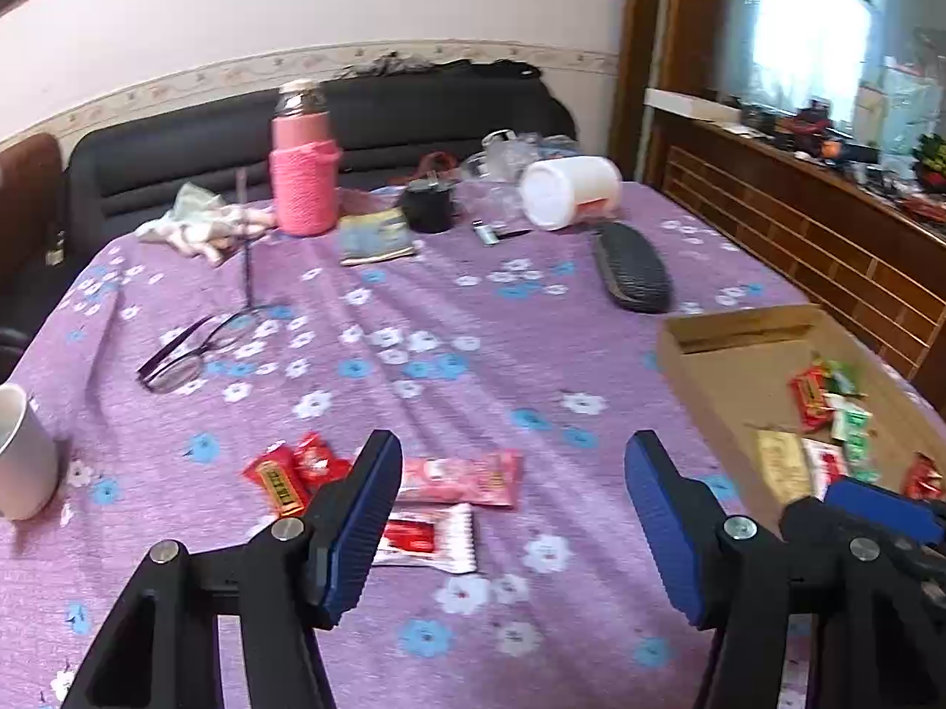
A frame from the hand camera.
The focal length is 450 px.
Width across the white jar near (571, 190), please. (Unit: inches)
Something like 3.3 inches.

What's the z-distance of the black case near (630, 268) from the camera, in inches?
The black case near (630, 268) sits about 16.4 inches away.

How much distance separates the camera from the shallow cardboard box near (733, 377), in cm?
About 34.5 centimeters.

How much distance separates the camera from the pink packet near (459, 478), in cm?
23.1 centimeters or so.

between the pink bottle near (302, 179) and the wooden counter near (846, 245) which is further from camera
The wooden counter sits farther back.

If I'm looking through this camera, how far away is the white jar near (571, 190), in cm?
The camera is 50.3 centimeters from the white jar near (571, 190).

